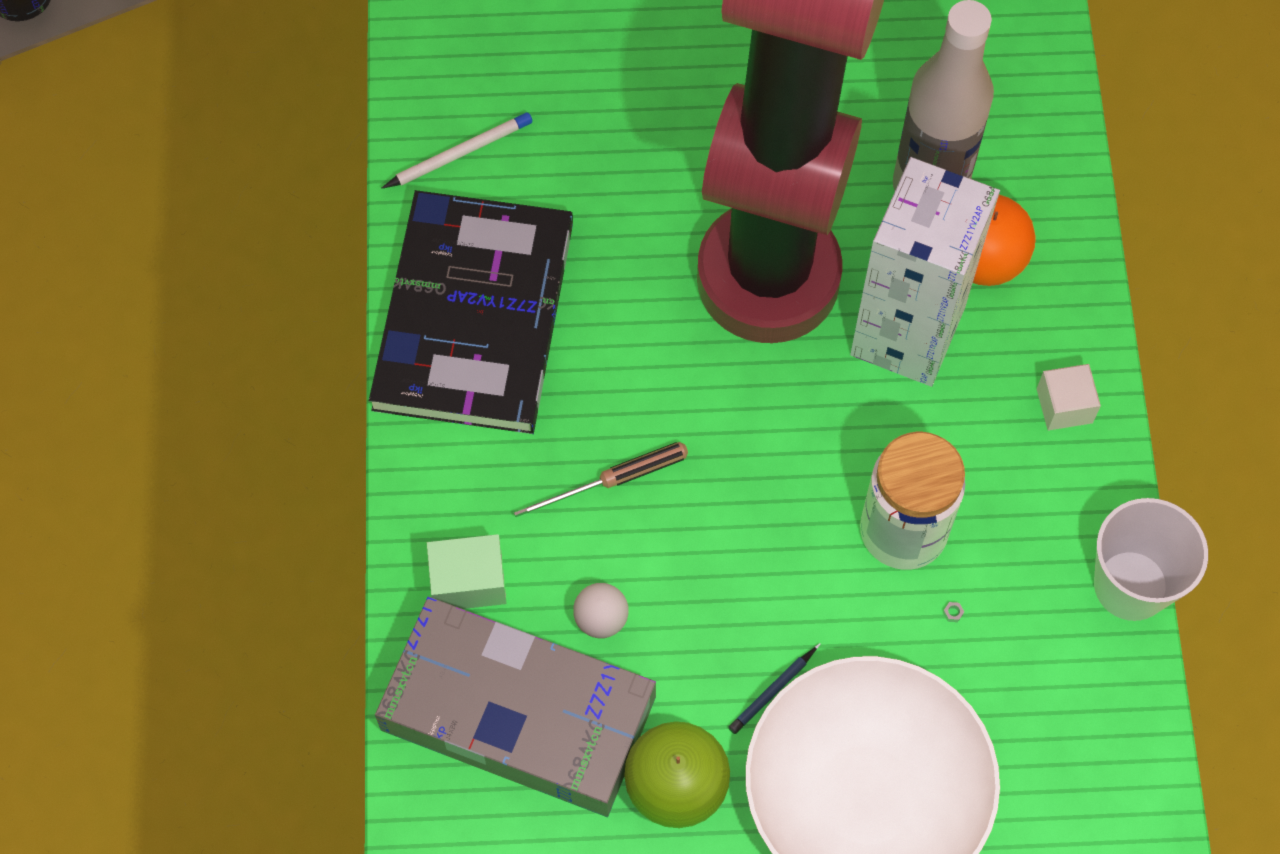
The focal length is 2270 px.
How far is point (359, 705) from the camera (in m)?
2.36
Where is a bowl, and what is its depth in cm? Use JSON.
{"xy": [872, 764], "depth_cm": 160.2}
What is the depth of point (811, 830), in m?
1.58
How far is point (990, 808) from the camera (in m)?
1.55
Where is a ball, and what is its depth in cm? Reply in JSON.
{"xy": [600, 610], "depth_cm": 161.0}
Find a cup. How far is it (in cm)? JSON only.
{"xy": [1147, 558], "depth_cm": 166.3}
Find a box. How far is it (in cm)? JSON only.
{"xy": [922, 270], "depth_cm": 156.9}
